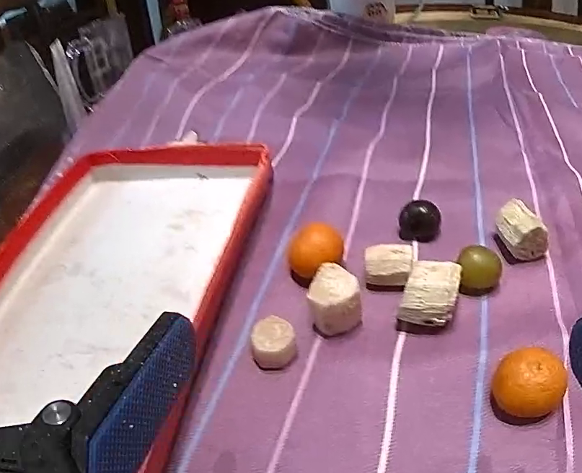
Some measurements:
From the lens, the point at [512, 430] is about 170 millimeters away.
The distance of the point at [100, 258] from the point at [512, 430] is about 298 millimeters.
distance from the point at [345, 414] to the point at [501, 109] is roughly 338 millimeters
